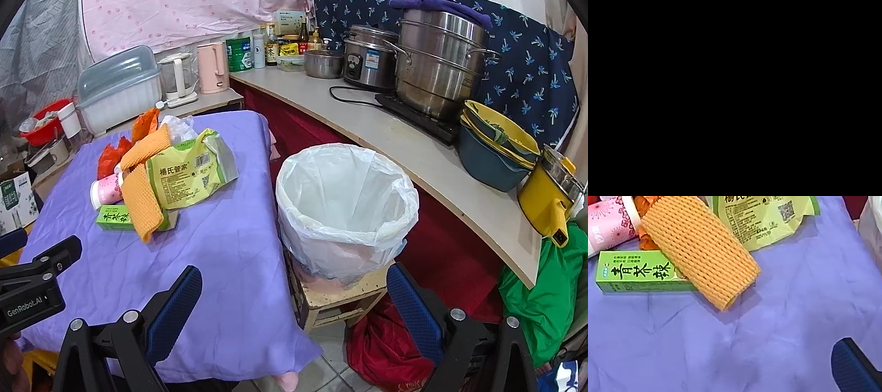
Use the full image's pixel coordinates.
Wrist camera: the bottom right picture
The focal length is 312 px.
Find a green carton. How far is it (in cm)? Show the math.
Pixel: (633, 271)
Endpoints: (645, 251), (645, 292)
Size in pixels = 292 - 251 = 41 px
Real size ≈ 4.5 cm
Distance from the camera = focal length · real size / size in pixels = 312 · 4.5 / 41 = 34.2 cm
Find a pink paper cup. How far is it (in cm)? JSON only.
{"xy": [600, 228], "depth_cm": 35.1}
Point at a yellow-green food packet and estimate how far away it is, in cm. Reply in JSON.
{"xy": [764, 198], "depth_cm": 36.9}
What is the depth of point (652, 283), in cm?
32.1
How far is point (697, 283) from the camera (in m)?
0.299
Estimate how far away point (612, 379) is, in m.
0.272
